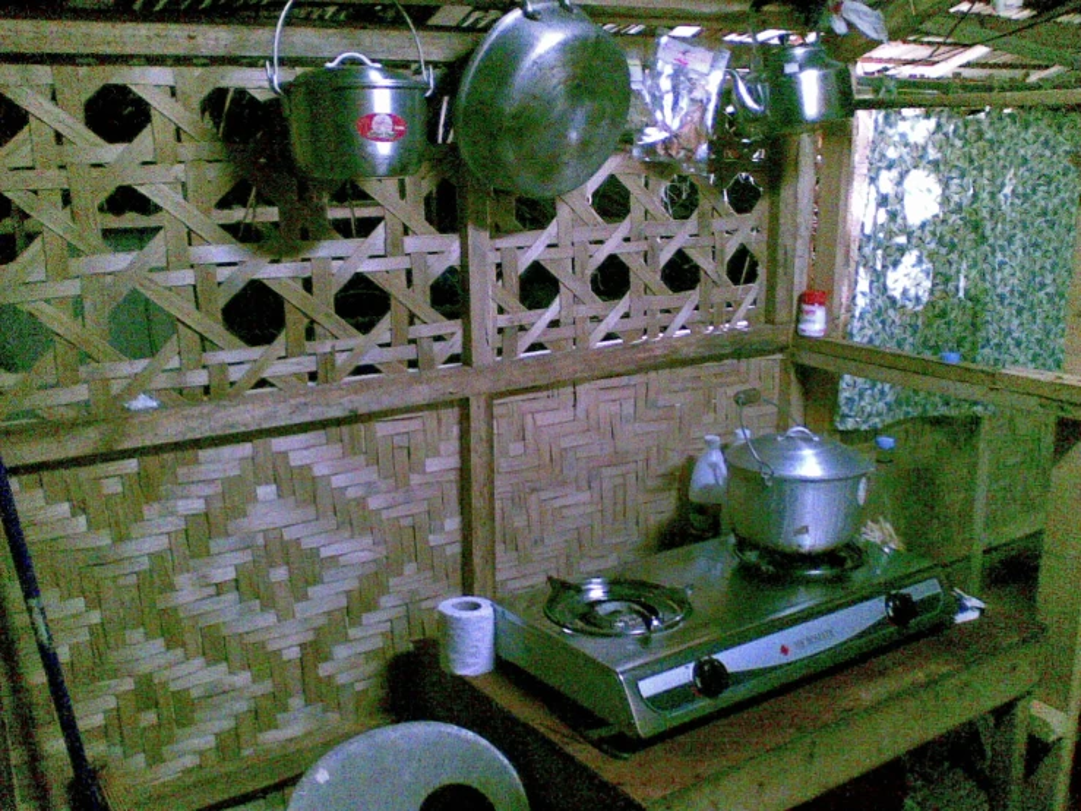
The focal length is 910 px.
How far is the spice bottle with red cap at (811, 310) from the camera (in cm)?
323.6
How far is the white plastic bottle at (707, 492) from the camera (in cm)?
312.1
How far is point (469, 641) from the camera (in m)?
2.426
